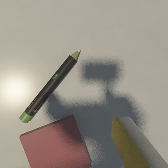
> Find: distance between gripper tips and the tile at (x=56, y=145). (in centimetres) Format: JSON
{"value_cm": 12.6}
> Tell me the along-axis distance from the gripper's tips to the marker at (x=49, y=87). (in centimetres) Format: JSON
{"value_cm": 10.2}
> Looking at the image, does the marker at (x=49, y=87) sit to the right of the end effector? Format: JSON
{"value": false}
